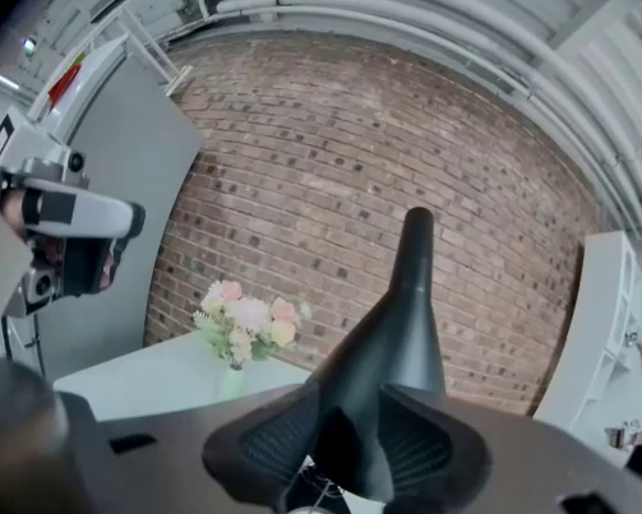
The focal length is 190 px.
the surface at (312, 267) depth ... 72.3 centimeters
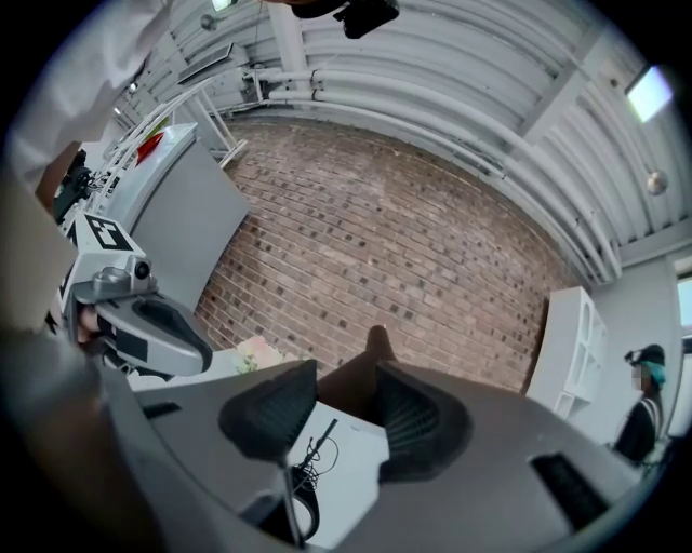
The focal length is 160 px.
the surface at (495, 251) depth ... 85.2 centimeters
